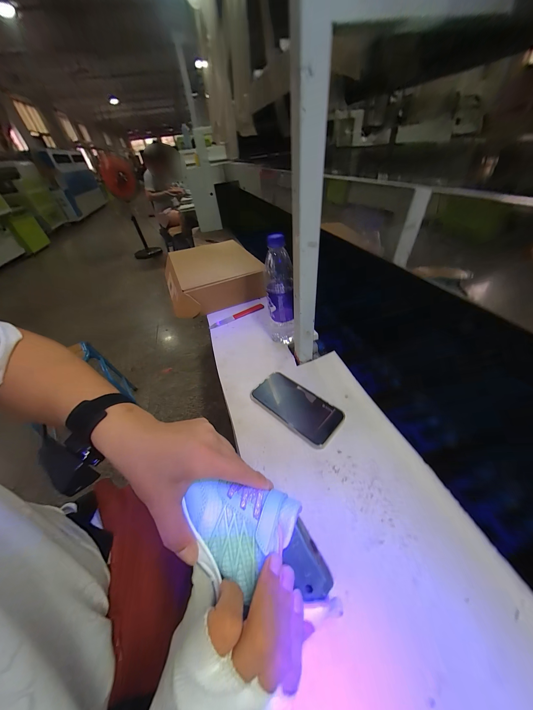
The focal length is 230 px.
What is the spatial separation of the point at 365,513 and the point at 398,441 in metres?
0.119

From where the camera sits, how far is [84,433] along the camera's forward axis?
250 millimetres

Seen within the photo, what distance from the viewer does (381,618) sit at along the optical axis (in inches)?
8.92

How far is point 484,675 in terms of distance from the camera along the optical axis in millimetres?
196

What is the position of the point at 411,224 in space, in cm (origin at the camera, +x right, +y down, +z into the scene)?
(22.2, -19.9, 34.5)

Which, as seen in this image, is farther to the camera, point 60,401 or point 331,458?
point 331,458

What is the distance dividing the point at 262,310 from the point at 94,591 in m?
0.590

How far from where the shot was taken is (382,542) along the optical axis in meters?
0.266

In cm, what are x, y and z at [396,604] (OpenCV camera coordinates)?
(13.3, 25.5, 23.1)

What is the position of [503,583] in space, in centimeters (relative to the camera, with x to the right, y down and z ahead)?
(24.6, 23.7, 23.4)

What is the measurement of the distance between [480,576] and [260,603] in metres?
0.242

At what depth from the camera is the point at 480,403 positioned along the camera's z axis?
1.610 feet

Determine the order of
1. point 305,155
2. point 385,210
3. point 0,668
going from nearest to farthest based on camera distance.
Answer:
point 0,668 → point 305,155 → point 385,210

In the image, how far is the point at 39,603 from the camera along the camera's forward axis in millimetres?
212

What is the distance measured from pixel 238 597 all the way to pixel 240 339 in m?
0.460

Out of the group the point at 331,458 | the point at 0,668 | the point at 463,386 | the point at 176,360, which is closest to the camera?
the point at 0,668

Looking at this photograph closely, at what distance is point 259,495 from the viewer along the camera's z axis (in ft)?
0.801

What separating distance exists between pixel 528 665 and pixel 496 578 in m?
0.055

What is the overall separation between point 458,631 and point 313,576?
0.149m

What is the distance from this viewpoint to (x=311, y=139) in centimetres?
25.2

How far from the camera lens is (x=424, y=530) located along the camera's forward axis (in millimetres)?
268

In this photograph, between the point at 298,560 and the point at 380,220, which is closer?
the point at 298,560
